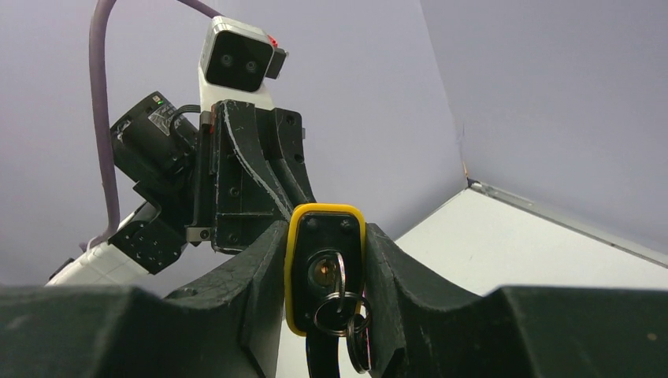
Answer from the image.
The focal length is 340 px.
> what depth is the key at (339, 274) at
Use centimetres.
The depth is 11.8 cm.
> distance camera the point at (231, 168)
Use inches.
Estimated at 8.2 in.
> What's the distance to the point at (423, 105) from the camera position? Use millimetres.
Maybe 878 mm.
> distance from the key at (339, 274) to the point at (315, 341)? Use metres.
Close to 0.025 m.
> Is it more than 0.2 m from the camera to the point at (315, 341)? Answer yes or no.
No.
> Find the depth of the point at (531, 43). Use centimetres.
The camera is 62.3 cm from the point at (531, 43).
